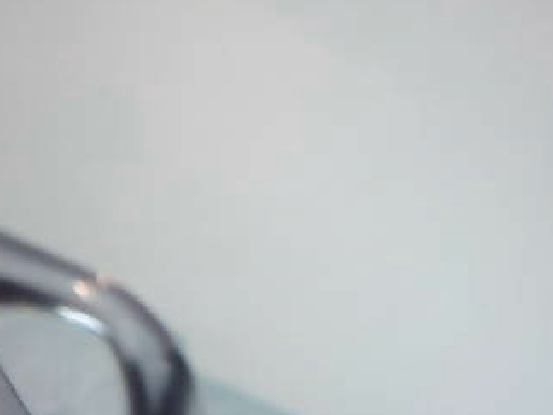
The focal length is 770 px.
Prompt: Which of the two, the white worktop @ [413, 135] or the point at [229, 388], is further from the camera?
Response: The white worktop @ [413, 135]

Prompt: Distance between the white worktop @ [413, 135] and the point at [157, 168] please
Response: About 6.9cm

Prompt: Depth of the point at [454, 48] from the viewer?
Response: About 22.3cm

